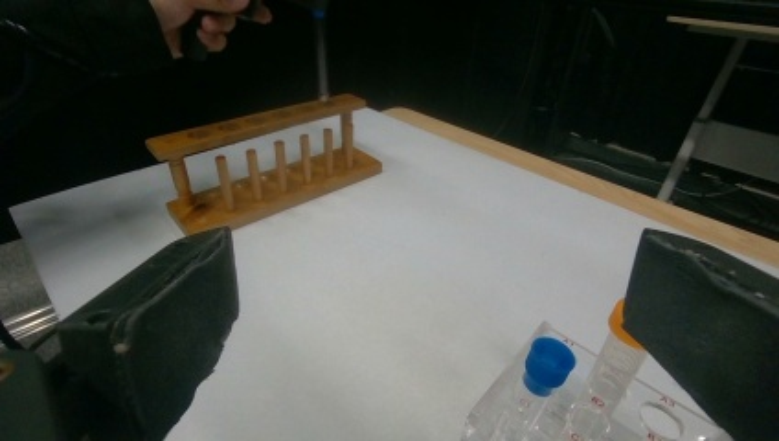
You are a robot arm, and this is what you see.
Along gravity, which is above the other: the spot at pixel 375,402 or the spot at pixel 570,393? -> The spot at pixel 570,393 is higher.
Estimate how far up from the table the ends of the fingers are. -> I'd estimate 0.171 meters.
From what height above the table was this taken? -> It's 0.240 meters up.
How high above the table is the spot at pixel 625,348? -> It's 0.106 meters up.
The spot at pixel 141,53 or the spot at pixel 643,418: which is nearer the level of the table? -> The spot at pixel 643,418 is lower.
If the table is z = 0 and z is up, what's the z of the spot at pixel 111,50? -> Its height is 0.158 meters.
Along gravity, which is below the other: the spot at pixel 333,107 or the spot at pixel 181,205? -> It's the spot at pixel 181,205.
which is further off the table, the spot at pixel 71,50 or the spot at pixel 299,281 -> It's the spot at pixel 71,50.
